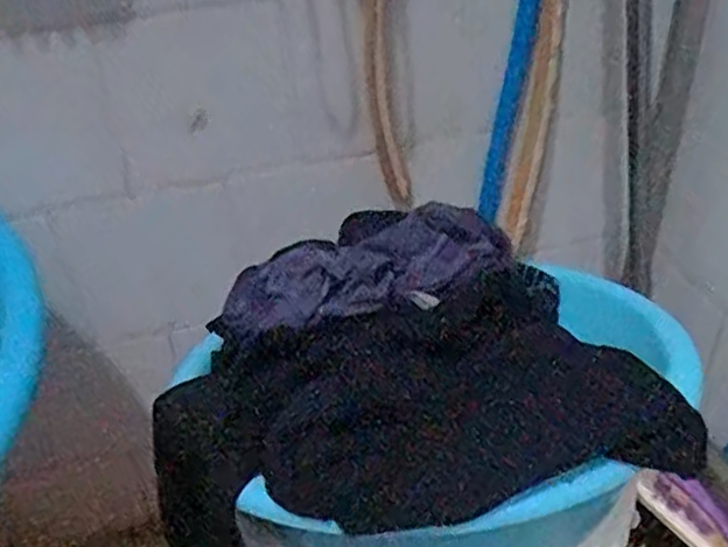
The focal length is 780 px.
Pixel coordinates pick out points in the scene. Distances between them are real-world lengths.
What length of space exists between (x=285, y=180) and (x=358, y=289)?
22.4cm

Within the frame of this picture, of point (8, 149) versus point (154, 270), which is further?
point (154, 270)

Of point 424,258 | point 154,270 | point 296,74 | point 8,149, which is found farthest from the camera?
point 154,270

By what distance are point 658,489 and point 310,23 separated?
56.4 centimetres

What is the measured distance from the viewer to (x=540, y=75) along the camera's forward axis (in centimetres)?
68.9

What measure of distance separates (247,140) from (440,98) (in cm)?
17.7

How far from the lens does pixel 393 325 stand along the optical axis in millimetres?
546

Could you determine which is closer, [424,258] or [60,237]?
[424,258]

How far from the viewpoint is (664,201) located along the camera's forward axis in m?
0.77

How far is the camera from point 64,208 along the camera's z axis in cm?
62.9

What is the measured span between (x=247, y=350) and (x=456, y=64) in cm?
33.6

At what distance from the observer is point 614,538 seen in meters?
0.51

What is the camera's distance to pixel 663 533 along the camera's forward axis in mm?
868

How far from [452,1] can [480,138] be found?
13.1 centimetres

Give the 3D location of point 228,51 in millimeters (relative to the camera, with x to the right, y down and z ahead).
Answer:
(-104, -169, 596)

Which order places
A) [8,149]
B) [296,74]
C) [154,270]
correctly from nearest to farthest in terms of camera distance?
[8,149] < [296,74] < [154,270]

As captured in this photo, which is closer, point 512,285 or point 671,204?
point 512,285

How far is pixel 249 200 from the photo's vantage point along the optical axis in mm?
720

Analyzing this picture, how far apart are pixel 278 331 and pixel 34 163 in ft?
0.69

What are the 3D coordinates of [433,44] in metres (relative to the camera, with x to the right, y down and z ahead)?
(0.060, -0.198, 0.675)

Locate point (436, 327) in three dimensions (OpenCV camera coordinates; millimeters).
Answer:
(53, 39, 564)

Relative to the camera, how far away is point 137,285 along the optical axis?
0.74 metres

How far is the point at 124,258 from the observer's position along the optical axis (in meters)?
0.70
